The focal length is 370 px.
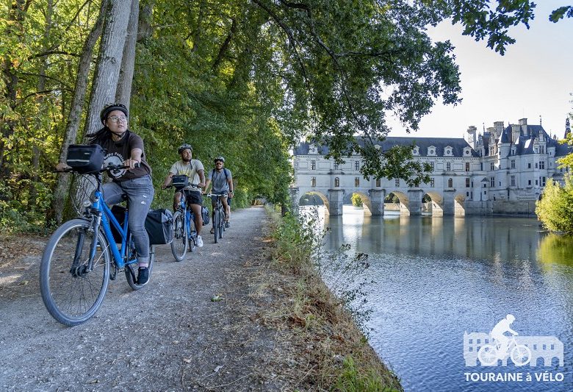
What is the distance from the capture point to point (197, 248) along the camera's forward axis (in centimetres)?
751

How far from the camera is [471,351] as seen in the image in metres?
8.53

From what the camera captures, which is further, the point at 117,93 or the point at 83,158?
the point at 117,93

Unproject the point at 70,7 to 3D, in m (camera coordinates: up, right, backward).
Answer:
(5.92, -6.79, -11.70)

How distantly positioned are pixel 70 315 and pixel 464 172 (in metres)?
82.6

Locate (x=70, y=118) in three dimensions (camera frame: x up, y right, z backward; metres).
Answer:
(1.62, -4.49, -7.71)

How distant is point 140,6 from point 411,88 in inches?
287

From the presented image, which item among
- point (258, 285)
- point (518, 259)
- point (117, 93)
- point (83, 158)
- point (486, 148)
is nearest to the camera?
point (83, 158)

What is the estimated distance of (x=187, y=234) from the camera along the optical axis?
6.53 meters

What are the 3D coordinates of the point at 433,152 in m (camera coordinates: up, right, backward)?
(8.87, 29.98, -76.00)

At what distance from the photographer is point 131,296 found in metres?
3.91

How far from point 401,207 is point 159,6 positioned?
71318 mm

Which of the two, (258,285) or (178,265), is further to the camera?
(178,265)

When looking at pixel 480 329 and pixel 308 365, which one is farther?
pixel 480 329

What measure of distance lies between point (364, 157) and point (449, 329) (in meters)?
4.90

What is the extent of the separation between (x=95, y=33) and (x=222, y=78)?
26.5 ft

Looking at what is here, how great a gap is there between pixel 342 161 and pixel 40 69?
28.2 feet

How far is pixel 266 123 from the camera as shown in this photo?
49.8 feet

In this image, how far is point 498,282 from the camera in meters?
14.0

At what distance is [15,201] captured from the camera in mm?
9141

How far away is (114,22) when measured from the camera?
6285mm

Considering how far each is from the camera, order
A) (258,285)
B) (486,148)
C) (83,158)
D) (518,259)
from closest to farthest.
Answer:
(83,158) → (258,285) → (518,259) → (486,148)

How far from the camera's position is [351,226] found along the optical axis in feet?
136
